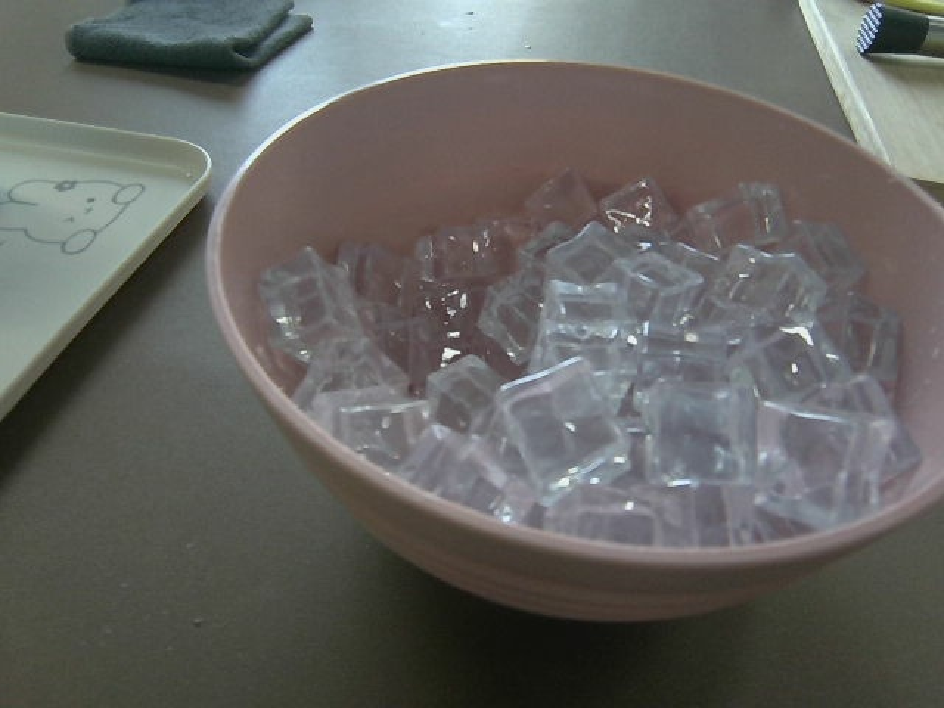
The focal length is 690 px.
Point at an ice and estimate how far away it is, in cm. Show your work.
Position in the image: (460, 390)
Endpoints: (432, 418), (484, 363)
Apparent size = √((484 - 432)² + (418 - 363)²) = 76 px
Real size ≈ 2.0 cm
Distance from the camera = focal length × real size / apparent size = 690 × 2.0 / 76 = 18.2 cm
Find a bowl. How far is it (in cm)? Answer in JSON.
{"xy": [415, 154], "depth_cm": 24.5}
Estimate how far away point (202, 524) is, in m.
0.223
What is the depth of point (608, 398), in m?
0.174
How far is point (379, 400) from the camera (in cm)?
17.1
